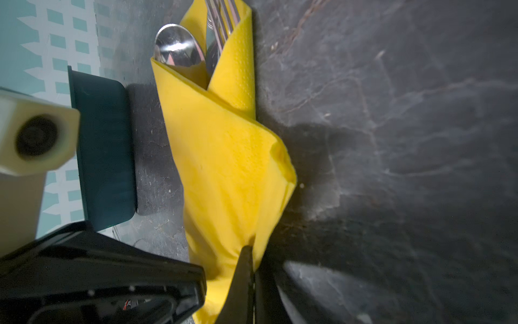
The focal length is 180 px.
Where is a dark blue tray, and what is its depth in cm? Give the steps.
Pixel: (103, 146)
Edge pixels: (97, 76), (113, 225)
Span in pixels = sqrt((113 - 97)**2 + (225 - 76)**2) = 150 px
Physical span ~ 21.4 cm
Distance from the camera = focal length * physical span / span in pixels = 180 * 21.4 / 150 = 25.7 cm
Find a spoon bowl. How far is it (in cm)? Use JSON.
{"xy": [178, 47], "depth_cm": 11.7}
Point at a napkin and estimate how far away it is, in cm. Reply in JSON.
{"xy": [229, 157], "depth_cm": 9.4}
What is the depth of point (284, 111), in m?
0.080
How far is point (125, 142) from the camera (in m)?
0.285
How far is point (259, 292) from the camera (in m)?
0.065
